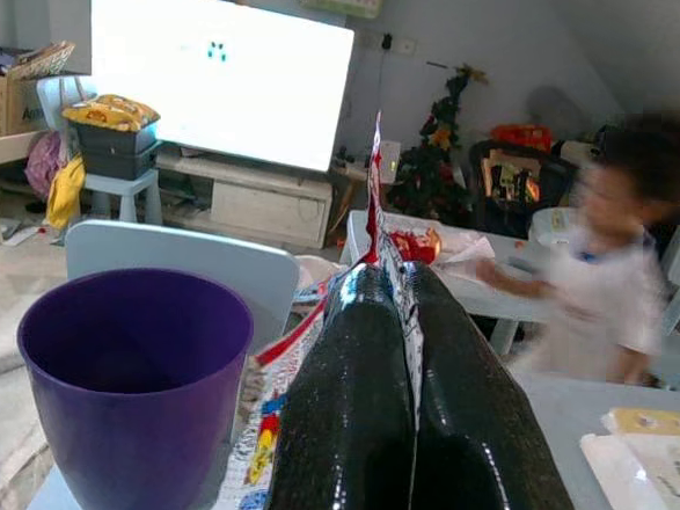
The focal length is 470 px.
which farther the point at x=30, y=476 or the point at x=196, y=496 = point at x=30, y=476
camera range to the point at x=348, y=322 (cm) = 6.8
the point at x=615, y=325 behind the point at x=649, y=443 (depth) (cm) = 72.8
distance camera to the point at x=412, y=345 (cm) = 6.8
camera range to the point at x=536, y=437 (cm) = 6.1
